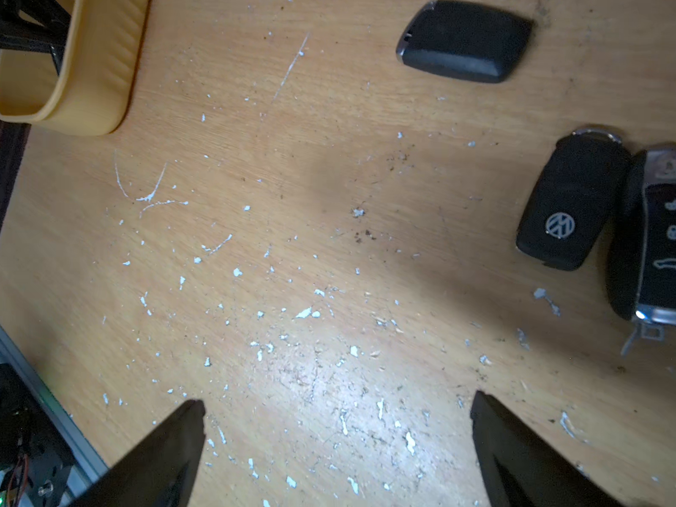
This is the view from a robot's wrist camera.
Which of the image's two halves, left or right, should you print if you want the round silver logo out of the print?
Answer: left
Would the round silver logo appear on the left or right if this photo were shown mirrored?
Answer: left
